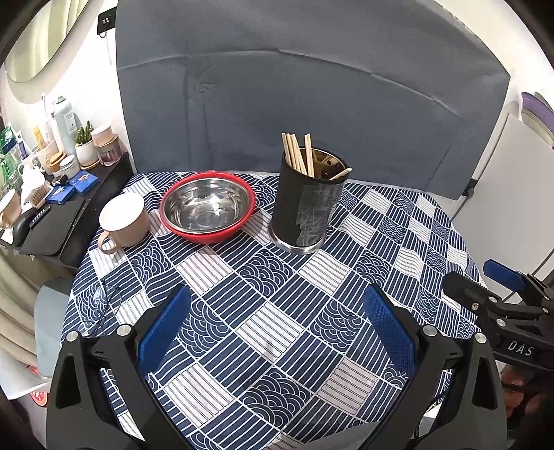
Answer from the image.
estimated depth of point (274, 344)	271 mm
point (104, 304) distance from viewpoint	253 mm
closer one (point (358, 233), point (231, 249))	Point (231, 249)
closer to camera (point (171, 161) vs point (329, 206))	Point (329, 206)
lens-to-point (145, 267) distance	320 mm
